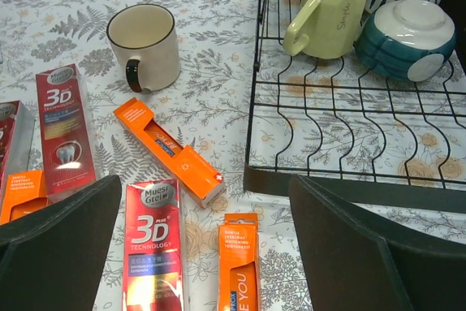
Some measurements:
Against the red carton at (154, 296), is the slanted orange carton at (24, 195) down or up in the picture?
Answer: up
Is the cream mug at (142, 36) closer to the camera than the red carton at (154, 296)? Answer closer if so, farther if not.
Answer: farther
So if the arm pushes the gripper 5 in forward, do the fingertips end up past the slanted orange carton at (24, 195) or not?
Answer: yes
